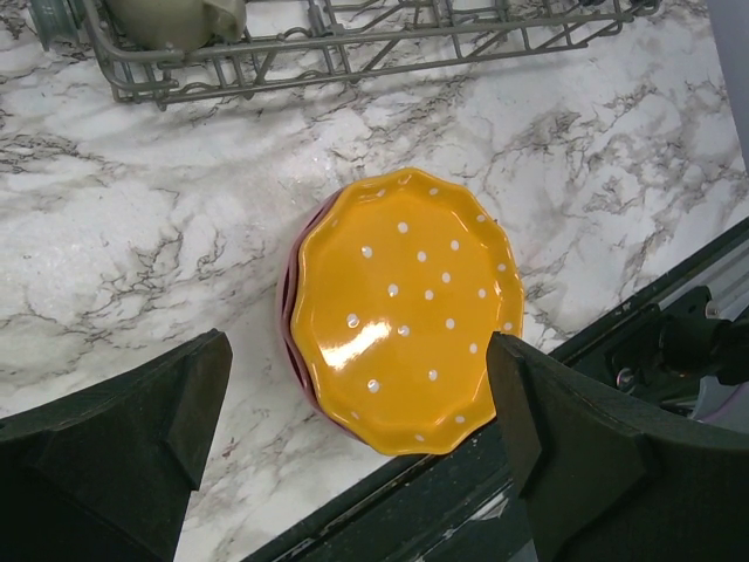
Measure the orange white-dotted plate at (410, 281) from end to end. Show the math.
Physical span: about 19.2 cm
Endpoints: (389, 454), (425, 174)
Span in pixels = sqrt((425 - 389)^2 + (454 - 174)^2) = 282 px
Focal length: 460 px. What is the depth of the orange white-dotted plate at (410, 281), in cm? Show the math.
Distance = focal length * physical span / span in pixels = 460 * 19.2 / 282 = 31.3 cm
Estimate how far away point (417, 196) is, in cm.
33.5
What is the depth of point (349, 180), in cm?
36.1
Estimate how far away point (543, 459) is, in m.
0.106
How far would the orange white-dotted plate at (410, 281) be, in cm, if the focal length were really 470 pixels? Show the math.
Distance = focal length * physical span / span in pixels = 470 * 19.2 / 282 = 32.0 cm
